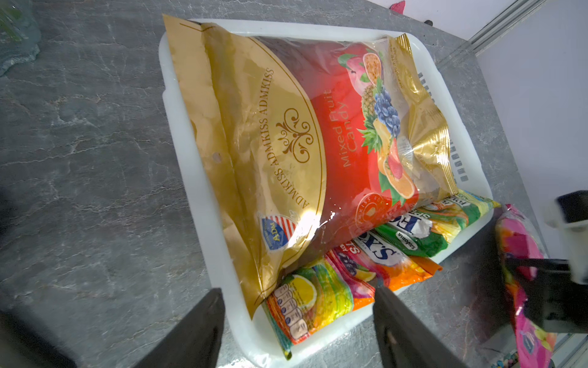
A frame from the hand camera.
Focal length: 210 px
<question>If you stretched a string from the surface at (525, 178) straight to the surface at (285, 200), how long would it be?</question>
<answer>I'd say 72.2 centimeters.</answer>
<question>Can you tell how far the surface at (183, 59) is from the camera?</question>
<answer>About 16.0 centimeters.</answer>
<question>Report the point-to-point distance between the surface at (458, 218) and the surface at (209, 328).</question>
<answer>Roughly 25.1 centimeters.</answer>
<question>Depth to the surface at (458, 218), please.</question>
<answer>That's 22.2 centimeters.</answer>
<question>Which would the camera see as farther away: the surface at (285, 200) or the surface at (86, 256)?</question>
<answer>The farther one is the surface at (86, 256).</answer>
